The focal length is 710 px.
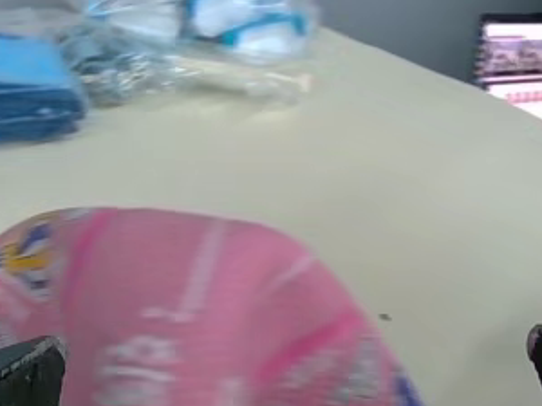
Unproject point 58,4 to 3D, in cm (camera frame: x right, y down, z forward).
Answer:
(-19.6, -18.2, 66.6)

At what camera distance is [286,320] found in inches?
6.39

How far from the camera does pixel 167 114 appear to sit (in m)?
0.550

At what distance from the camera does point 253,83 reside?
2.020ft

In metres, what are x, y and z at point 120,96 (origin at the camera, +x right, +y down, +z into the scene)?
(-0.118, -0.082, 0.562)

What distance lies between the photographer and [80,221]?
17.7 cm

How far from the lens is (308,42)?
0.739 m

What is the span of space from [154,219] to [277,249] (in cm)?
3.1

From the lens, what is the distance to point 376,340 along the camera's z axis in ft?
0.578

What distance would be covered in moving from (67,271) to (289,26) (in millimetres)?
590

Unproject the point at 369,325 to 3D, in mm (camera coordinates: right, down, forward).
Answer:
(25, 31, 177)

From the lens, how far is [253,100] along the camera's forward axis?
601 mm

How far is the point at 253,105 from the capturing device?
1.937 ft

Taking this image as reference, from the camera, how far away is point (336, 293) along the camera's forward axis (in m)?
0.176
